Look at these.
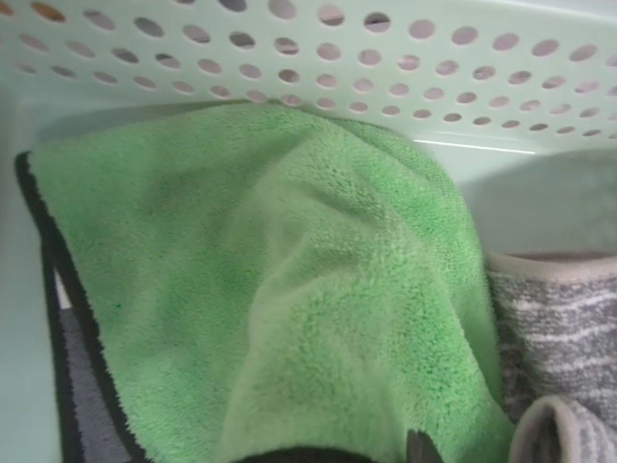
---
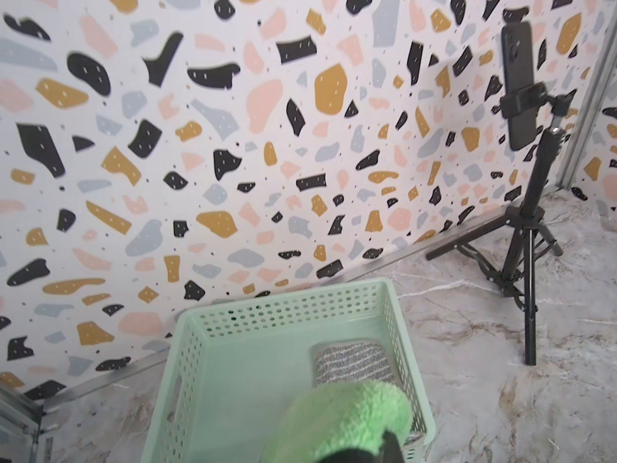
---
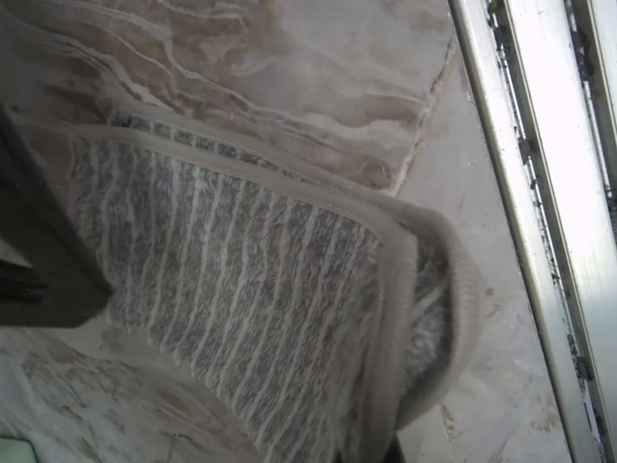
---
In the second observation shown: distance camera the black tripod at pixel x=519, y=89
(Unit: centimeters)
about 41.5 cm
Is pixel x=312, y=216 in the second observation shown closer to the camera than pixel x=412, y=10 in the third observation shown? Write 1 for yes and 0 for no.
0
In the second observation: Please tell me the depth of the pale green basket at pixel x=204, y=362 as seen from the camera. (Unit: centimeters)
about 57.9 cm
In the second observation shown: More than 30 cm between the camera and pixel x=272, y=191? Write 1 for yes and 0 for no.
1
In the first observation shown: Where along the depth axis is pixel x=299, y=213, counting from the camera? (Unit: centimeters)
about 12.3 cm
